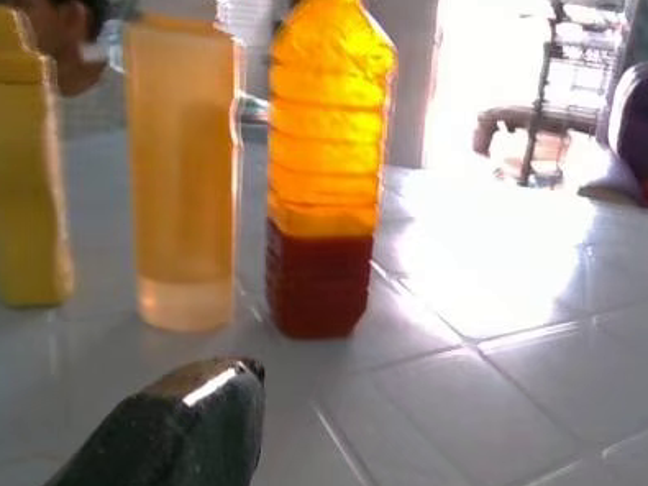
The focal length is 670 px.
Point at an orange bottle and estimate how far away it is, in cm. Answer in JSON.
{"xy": [332, 53], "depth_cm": 32.6}
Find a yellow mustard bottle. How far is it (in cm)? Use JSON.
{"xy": [7, 84], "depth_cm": 32.6}
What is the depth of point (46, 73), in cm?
34.0
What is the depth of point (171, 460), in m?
0.07
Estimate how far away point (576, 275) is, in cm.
54.5
